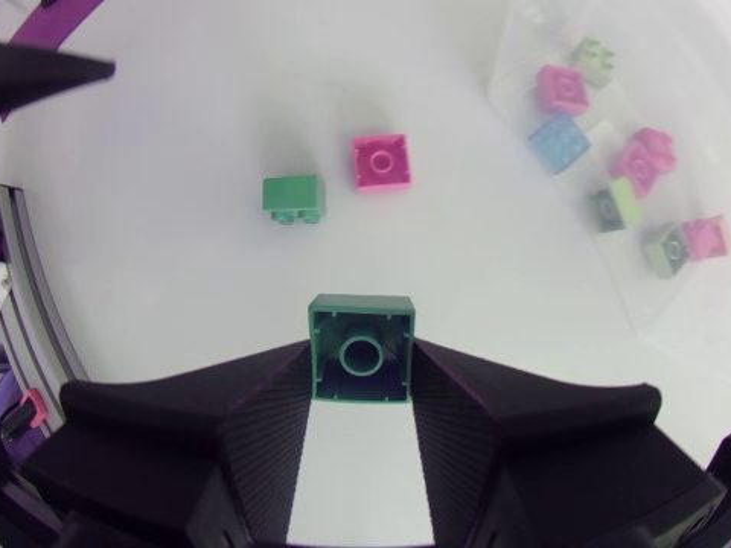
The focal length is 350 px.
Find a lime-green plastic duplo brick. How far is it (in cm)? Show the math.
Position in the image: (293, 192)
Edges: (262, 199), (323, 199)
Size in pixels = 323 - 262 = 61 px
Actual size ≈ 3.5 cm
Distance from the camera = focal length × actual size / size in pixels = 350 × 3.5 / 61 = 20.1 cm
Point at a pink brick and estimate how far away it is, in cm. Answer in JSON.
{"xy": [559, 78], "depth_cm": 19.8}
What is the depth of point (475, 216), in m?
0.212
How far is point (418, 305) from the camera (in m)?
0.211
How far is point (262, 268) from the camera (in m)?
0.216
